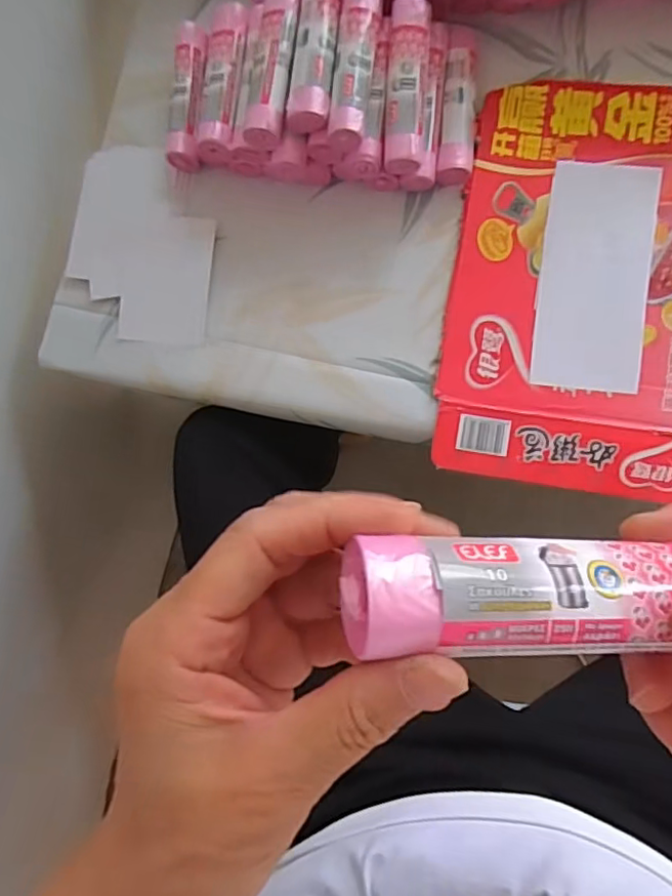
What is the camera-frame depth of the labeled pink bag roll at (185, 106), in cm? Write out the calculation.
Edges: (189, 21), (182, 170)
Physical size across the line of sight ≈ 12.6 cm
Apparent size = √((189 − 182)² + (170 − 21)²) = 149 px
Focal length ≈ 590 px
Distance = focal length × physical size ÷ apparent size = 590 × 12.6 ÷ 149 = 49.9 cm
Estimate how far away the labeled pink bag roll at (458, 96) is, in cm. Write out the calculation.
Edges: (467, 28), (452, 185)
Physical size across the line of sight ≈ 12.4 cm
Apparent size = √((467 − 452)² + (185 − 28)²) = 158 px
Distance = focal length × physical size ÷ apparent size = 590 × 12.4 ÷ 158 = 46.3 cm
